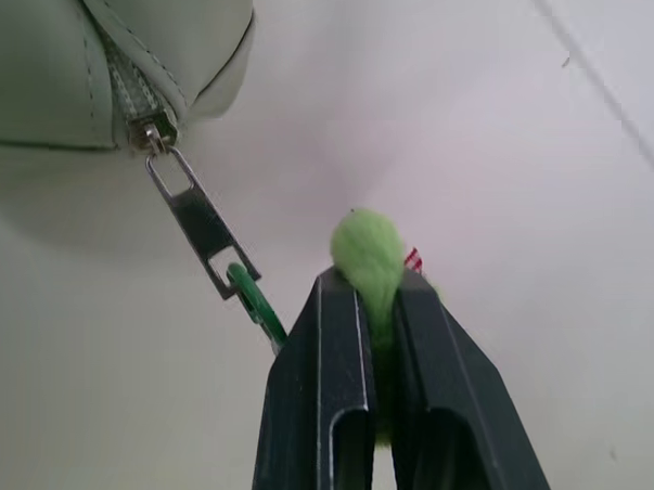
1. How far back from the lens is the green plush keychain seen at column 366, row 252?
Maybe 8.1 cm.
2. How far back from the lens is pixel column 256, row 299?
Maybe 9.3 cm.
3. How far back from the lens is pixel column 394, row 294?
Maybe 7.6 cm.
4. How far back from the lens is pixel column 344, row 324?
Maybe 6.9 cm.
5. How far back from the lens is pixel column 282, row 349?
Maybe 6.6 cm.
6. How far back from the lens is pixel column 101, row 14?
Maybe 8.7 cm.
